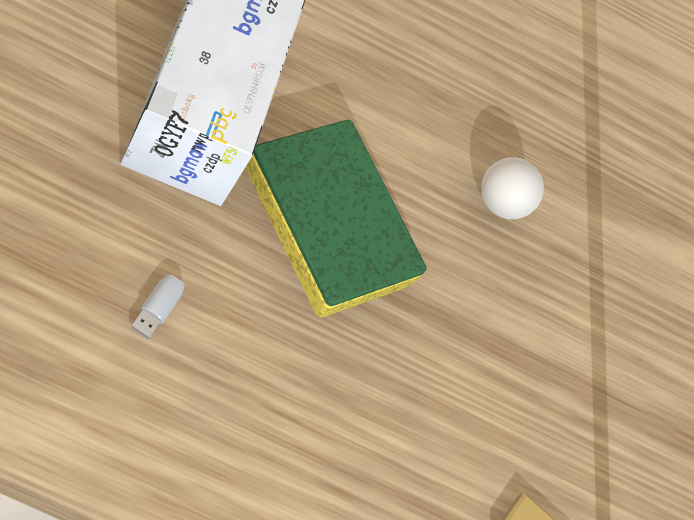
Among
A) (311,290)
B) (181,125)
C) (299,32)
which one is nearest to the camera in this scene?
(181,125)

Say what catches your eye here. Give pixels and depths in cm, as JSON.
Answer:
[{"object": "sponge", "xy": [334, 217], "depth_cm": 82.9}, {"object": "ball", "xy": [512, 188], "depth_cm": 87.2}]

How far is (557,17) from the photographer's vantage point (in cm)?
99.6

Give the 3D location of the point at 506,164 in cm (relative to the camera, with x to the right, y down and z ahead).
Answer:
(10.1, -6.1, 88.0)

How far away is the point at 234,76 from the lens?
795mm

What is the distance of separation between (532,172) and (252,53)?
198mm

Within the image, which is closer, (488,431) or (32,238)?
(32,238)

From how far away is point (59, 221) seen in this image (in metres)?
0.792

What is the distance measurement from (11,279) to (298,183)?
0.584 feet

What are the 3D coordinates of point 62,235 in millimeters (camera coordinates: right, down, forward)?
(-162, -14, 789)

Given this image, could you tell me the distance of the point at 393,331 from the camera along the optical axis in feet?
2.758

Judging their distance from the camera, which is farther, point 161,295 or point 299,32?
point 299,32

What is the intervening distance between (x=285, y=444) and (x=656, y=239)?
316mm

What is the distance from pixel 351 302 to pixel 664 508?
23.5 cm

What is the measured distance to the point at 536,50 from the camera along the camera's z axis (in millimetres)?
975

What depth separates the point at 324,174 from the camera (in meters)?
0.840

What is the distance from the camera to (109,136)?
0.826 meters

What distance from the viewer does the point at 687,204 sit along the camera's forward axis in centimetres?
96.7
